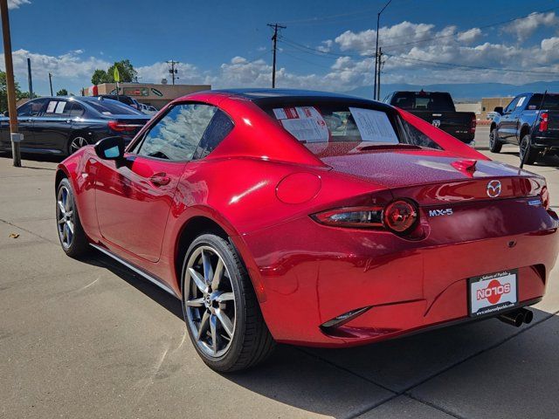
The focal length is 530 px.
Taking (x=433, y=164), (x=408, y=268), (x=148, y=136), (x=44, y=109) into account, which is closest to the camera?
(x=408, y=268)

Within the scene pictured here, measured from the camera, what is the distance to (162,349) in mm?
2947

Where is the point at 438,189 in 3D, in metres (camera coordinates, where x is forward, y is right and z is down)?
(2.26, 0.68, -0.08)

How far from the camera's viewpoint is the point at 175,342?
304 centimetres

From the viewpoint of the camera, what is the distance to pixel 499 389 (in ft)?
8.20

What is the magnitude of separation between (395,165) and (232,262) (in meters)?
0.89

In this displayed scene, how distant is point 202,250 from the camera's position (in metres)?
2.70

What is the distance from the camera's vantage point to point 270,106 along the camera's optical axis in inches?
115

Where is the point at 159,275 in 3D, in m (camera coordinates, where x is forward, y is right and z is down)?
(3.20, -0.73, 0.40)

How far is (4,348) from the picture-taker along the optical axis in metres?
2.96

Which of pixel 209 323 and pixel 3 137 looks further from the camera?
pixel 3 137

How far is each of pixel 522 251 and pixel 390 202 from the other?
0.78 meters

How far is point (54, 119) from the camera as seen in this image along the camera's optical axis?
465 inches

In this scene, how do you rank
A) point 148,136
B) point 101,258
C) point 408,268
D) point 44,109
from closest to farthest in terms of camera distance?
point 408,268 → point 148,136 → point 101,258 → point 44,109

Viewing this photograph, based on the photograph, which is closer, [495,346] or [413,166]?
[413,166]

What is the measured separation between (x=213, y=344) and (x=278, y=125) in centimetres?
116

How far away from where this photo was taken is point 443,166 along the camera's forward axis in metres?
2.53

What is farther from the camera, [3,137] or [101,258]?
[3,137]

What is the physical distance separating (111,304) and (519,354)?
258 cm

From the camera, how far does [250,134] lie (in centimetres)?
269

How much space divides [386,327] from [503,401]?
2.37 feet

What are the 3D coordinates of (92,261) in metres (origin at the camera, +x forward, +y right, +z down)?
(4.61, -1.64, 0.46)

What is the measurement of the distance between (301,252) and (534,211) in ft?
3.98
